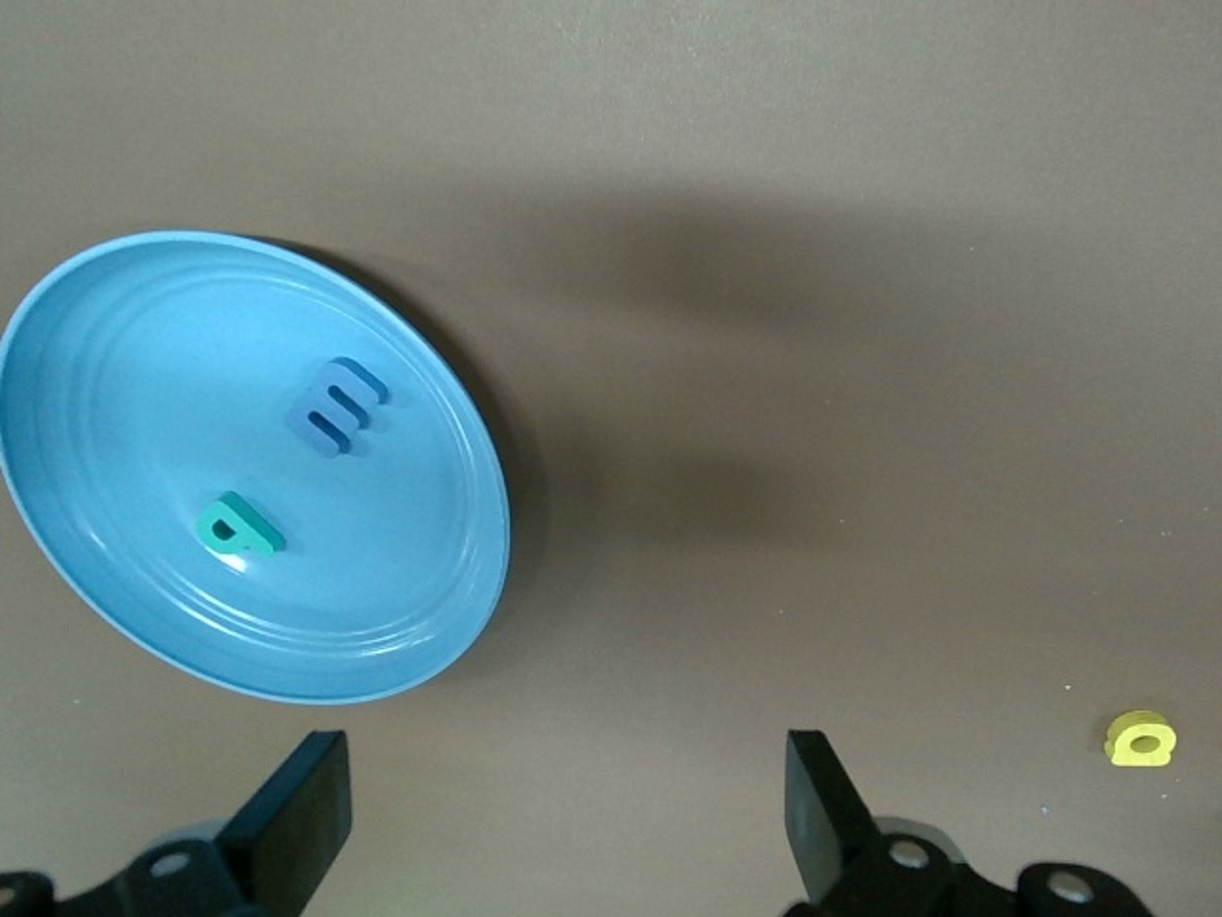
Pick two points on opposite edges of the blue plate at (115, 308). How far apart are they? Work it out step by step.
True size ≈ 19.4 cm
Opposite edges: (27, 298), (476, 635)
Apparent size = √((476 - 27)² + (635 - 298)²) = 561 px
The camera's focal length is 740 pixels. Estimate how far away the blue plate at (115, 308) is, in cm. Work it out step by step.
Distance from the camera = focal length · true size / apparent size = 740 · 19.4 / 561 = 25.6 cm
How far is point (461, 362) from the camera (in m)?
0.27
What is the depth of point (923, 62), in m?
0.22
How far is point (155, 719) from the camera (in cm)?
37.0
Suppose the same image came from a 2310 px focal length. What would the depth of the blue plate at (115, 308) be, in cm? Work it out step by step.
Distance from the camera = focal length · true size / apparent size = 2310 · 19.4 / 561 = 79.9 cm
